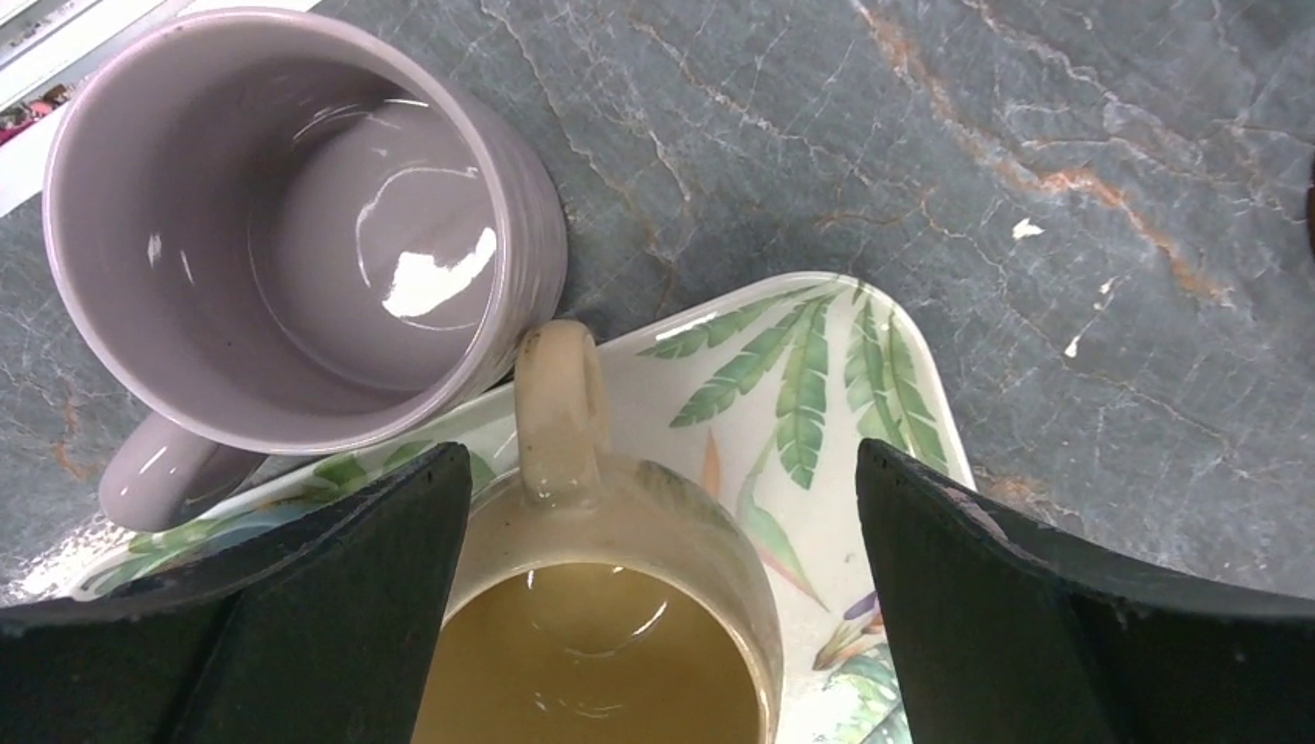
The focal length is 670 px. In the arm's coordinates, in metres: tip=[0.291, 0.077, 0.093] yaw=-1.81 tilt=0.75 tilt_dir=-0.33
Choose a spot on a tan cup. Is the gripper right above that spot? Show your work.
Tan cup: at (596, 510)
Where the gripper would land: (639, 399)
Offset right in the image ≈ -0.015 m
Offset up in the image ≈ -0.012 m
Image right, in the arm's axes = (cos(yaw), sin(yaw)) = (cos(-1.81), sin(-1.81)) = (-0.237, -0.972)
Image up, in the arm's axes = (-sin(yaw), cos(yaw)) = (0.972, -0.237)
Move = offset right * image right + offset up * image up = -0.015 * (-0.237, -0.972) + (-0.012) * (0.972, -0.237) = (-0.008, 0.017) m
New position = tip + move = (0.291, 0.077) + (-0.008, 0.017) = (0.283, 0.094) m
Length of the move = sqrt((-0.008)^2 + 0.017^2) = 0.019 m
Lined up (within 0.02 m)? 0.019 < 0.02, so yes
